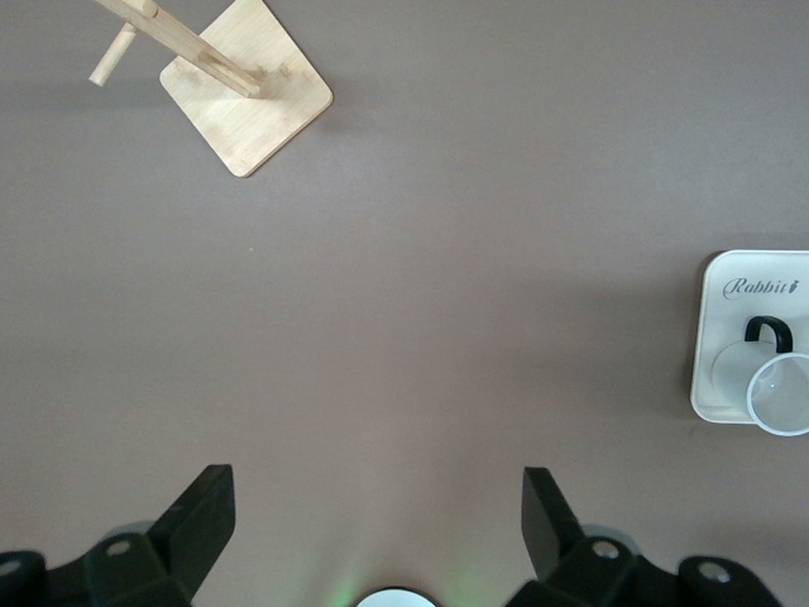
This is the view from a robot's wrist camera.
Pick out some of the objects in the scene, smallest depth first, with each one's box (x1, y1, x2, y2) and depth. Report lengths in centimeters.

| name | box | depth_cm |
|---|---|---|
| wooden mug rack | [90, 0, 332, 177] | 53.8 |
| white rectangular tray | [691, 250, 809, 424] | 60.1 |
| white mug | [712, 316, 809, 436] | 60.6 |

